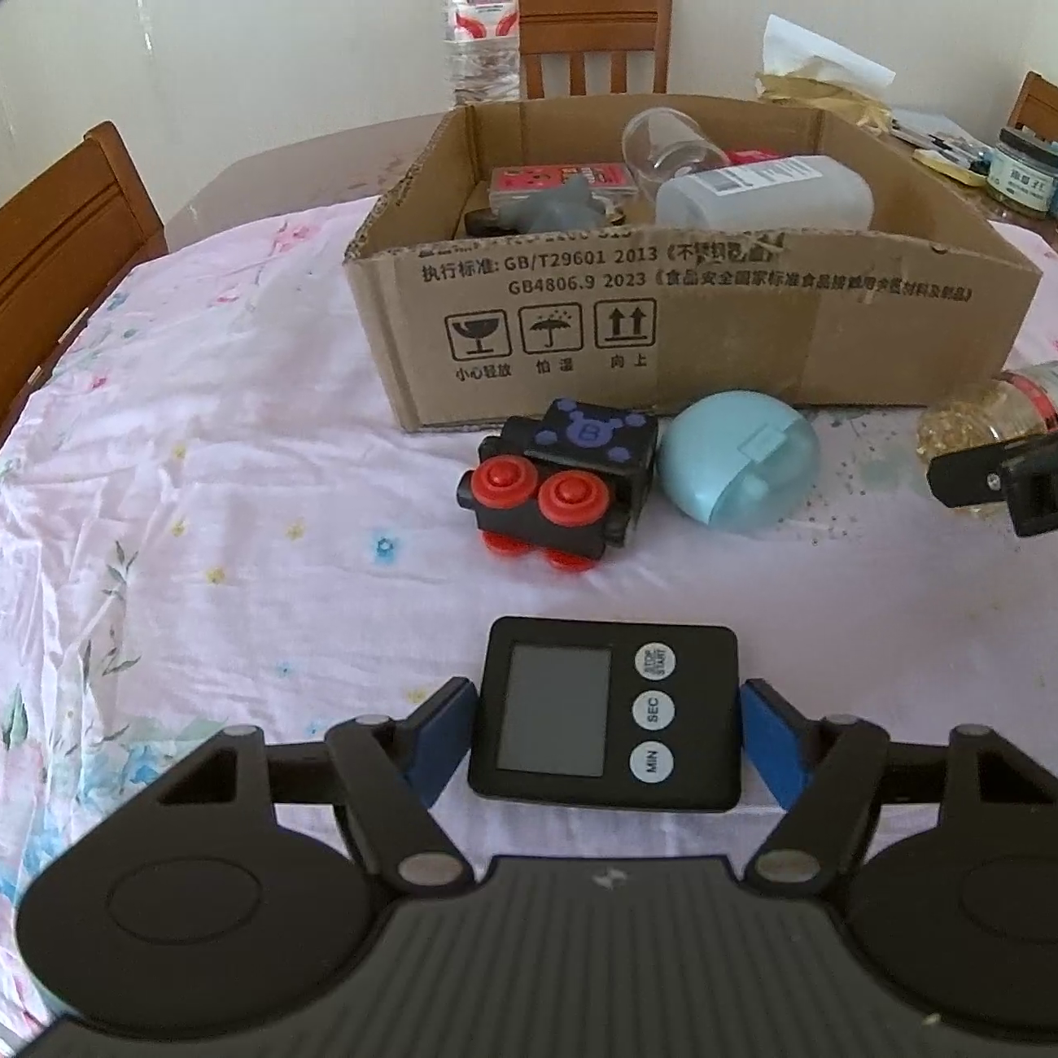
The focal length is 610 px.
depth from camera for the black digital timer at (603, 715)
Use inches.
6in.

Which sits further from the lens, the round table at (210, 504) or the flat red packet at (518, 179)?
The flat red packet.

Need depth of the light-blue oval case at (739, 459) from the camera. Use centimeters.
18cm.

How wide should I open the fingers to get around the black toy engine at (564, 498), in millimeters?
50mm.

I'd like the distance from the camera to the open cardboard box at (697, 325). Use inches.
7in.

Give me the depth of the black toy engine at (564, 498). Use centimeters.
16cm.

